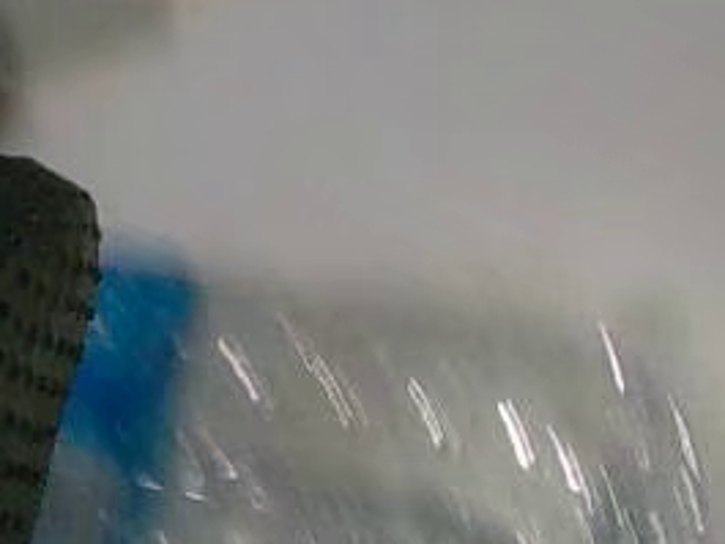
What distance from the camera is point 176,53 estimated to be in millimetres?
212

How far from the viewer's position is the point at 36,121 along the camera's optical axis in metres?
0.20

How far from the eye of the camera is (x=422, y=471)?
6.77 inches

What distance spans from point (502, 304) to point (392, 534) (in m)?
0.04

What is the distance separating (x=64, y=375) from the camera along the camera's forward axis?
0.313 feet

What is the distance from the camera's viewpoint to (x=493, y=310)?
0.19m

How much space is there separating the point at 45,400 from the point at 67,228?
0.047ft

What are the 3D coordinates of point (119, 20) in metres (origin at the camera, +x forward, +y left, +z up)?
(0.214, 0.048, 0.049)

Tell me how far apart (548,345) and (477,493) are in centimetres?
3.0

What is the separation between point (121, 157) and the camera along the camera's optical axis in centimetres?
19.5

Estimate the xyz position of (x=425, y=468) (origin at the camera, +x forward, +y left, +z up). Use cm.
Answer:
(17.2, -0.9, -2.9)

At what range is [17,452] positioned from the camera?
0.278 feet

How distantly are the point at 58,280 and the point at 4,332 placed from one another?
13 millimetres

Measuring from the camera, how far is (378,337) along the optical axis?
0.18 meters

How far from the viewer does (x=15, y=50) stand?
0.669ft

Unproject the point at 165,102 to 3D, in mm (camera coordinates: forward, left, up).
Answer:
(204, 36, 31)
